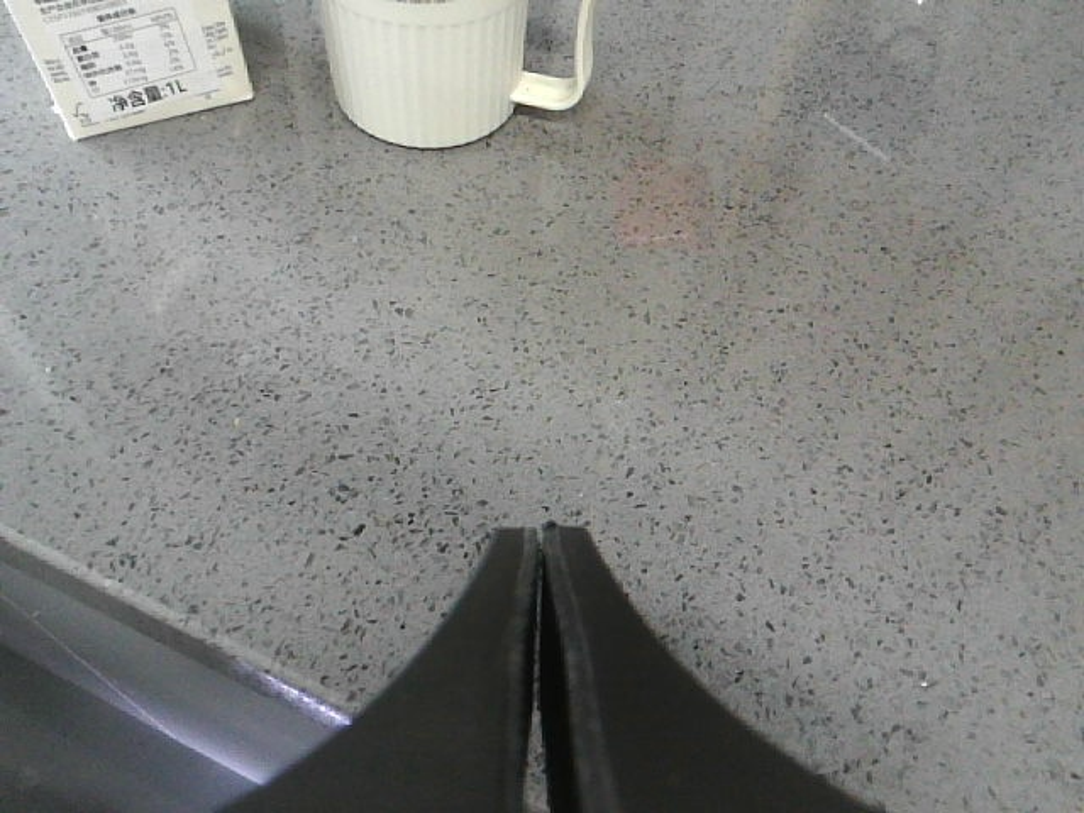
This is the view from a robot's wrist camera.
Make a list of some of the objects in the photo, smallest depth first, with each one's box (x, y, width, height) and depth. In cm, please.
- white carton: [5, 0, 247, 139]; 29.8 cm
- white mug: [322, 0, 273, 147]; 29.9 cm

